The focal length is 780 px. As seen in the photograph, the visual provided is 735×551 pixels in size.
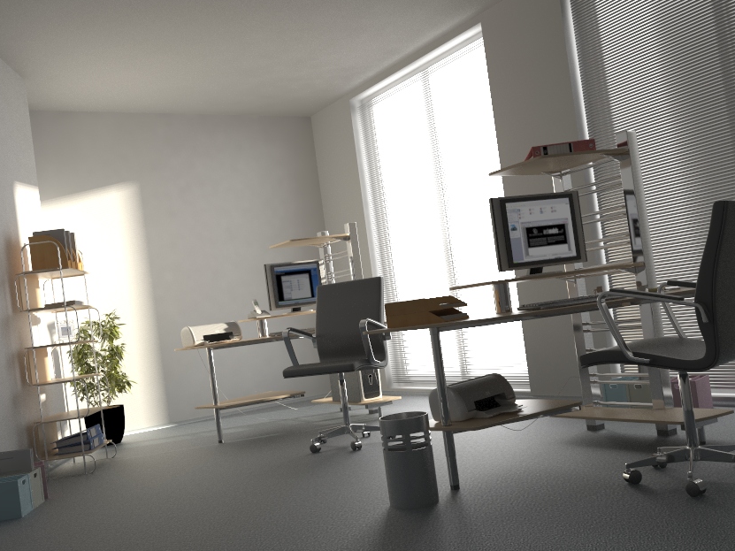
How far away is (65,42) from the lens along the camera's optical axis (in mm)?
5562

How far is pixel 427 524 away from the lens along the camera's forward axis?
2.91m

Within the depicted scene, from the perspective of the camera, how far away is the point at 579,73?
17.8 ft

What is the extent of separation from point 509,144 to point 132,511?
3.78 meters

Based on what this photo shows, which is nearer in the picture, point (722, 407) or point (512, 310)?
point (512, 310)

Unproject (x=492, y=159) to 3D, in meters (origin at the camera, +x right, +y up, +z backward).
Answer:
(1.01, 0.94, -6.42)

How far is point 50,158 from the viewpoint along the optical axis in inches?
276

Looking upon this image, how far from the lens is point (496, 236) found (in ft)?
13.0

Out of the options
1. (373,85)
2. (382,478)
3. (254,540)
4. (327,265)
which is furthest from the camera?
(373,85)

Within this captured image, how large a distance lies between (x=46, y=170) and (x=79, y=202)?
39cm

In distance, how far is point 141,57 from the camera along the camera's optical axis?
19.9 feet

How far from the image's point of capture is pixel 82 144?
7.18 meters

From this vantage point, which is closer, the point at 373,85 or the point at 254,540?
the point at 254,540

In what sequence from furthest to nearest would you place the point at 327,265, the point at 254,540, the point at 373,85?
the point at 373,85
the point at 327,265
the point at 254,540

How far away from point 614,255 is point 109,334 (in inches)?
161

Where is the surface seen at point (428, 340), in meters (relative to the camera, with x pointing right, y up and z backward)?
(0.57, -0.61, -7.35)

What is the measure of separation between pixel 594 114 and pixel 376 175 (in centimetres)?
270

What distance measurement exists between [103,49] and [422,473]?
4.19 metres

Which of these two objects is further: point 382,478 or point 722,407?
point 722,407

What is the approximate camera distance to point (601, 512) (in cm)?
279

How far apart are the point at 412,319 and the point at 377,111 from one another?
4580 millimetres

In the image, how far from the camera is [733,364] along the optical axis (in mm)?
4641

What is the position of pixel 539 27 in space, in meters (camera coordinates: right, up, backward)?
(1.22, 1.75, -5.62)
